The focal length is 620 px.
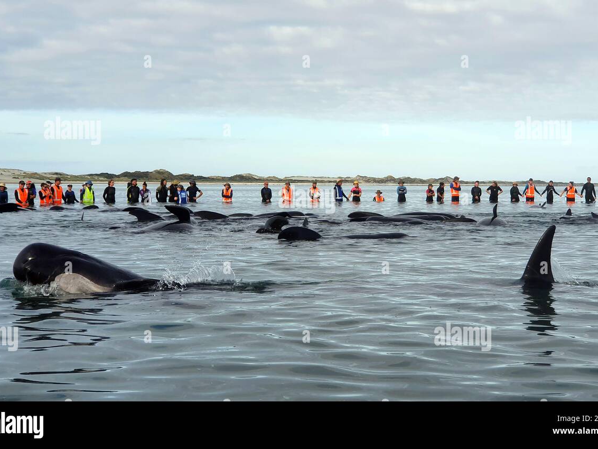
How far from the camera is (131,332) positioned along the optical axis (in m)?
6.83

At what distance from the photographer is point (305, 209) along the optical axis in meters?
41.1

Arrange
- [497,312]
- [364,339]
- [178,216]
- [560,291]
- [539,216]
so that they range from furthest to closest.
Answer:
[539,216]
[178,216]
[560,291]
[497,312]
[364,339]

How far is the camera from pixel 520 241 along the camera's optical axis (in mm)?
17842

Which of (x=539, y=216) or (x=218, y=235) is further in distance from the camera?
(x=539, y=216)

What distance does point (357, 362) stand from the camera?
5.76 metres

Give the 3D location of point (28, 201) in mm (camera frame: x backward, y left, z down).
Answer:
(-36234, 15624, -1345)

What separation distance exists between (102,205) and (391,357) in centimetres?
3676

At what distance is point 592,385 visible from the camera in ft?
16.9

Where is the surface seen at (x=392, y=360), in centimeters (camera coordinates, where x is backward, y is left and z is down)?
(-583, -87, 127)

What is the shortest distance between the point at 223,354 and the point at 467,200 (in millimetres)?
52646

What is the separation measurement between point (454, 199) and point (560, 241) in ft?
90.0

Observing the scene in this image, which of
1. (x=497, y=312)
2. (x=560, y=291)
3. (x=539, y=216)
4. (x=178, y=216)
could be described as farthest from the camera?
(x=539, y=216)

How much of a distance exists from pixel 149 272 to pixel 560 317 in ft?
23.7

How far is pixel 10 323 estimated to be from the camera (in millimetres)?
7301

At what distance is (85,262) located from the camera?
9158 mm

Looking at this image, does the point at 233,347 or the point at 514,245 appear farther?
the point at 514,245

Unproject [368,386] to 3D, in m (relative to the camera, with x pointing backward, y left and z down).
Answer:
(-5.08, -0.57, 1.32)

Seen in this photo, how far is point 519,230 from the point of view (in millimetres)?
21980

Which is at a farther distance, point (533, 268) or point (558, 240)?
point (558, 240)

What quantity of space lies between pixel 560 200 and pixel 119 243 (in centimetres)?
5463

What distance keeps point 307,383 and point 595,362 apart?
2.78m
